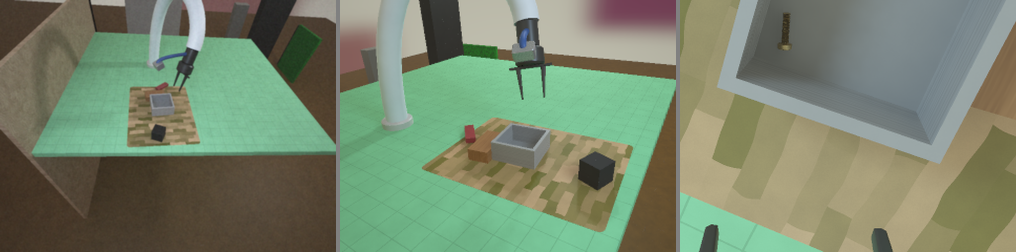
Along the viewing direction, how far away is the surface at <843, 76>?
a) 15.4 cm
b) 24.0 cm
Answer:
b)
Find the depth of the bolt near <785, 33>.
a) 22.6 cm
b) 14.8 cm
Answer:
a)
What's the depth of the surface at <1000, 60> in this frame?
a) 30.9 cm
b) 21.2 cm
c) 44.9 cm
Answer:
b)
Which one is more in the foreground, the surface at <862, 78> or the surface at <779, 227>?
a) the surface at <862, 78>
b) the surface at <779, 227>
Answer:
a)
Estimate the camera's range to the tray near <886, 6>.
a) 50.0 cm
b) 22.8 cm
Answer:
b)
